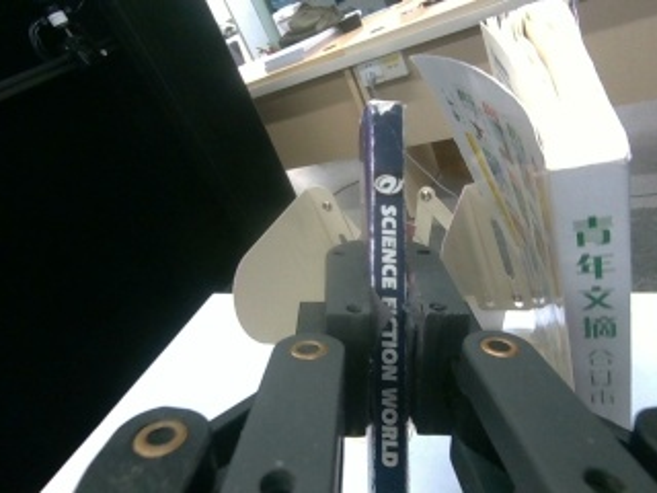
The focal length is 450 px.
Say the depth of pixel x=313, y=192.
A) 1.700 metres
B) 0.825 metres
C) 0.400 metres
C)
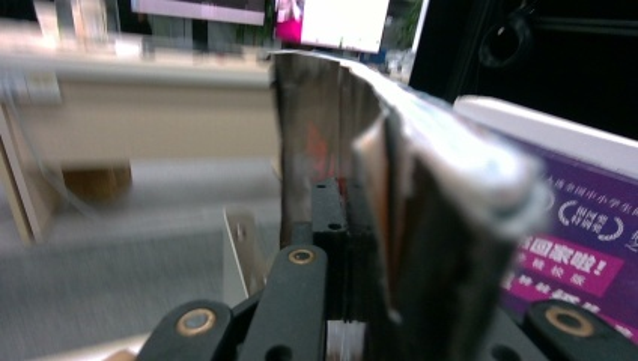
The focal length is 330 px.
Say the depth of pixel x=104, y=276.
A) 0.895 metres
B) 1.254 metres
B)
